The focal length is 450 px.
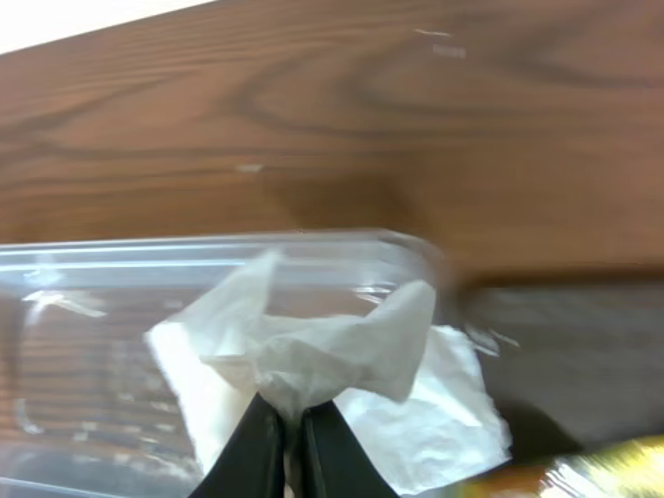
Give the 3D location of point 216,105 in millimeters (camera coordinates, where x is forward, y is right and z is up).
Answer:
(342, -90, 111)

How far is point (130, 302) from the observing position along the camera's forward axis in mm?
314

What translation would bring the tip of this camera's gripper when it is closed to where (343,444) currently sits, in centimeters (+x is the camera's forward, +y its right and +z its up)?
(-2.8, 1.1, 0.5)

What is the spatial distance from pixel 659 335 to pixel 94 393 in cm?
35.1

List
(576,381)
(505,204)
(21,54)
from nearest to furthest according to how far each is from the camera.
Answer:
(576,381), (505,204), (21,54)

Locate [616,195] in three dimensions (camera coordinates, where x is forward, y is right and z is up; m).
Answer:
(0.275, 0.165, 0.031)

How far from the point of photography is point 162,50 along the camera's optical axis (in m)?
0.364

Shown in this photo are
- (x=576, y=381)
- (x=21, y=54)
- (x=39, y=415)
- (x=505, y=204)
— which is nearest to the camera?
(x=576, y=381)

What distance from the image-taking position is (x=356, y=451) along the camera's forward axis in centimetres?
6.5

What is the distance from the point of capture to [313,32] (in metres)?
0.340

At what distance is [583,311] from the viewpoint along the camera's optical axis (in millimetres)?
261

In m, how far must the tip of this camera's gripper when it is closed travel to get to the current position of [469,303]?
0.198

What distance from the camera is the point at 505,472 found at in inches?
9.65

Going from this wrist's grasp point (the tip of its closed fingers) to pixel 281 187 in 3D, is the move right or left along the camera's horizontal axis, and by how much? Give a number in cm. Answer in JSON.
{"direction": "left", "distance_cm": 2.7}

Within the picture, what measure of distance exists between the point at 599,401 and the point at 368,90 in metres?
0.236

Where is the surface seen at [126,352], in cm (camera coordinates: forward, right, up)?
(30.7, -14.6, -7.3)

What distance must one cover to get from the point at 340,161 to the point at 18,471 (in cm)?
32.1

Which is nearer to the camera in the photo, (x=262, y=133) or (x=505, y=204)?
(x=505, y=204)

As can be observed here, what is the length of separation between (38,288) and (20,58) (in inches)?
9.10

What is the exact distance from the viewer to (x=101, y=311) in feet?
1.041

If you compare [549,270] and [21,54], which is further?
[21,54]

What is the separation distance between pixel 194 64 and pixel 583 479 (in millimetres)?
374

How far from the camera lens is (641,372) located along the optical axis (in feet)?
0.821

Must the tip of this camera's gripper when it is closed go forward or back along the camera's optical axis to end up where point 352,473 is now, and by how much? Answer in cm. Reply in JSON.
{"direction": "back", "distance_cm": 3.6}

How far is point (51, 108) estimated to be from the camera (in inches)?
14.74

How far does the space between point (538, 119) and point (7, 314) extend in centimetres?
40.1
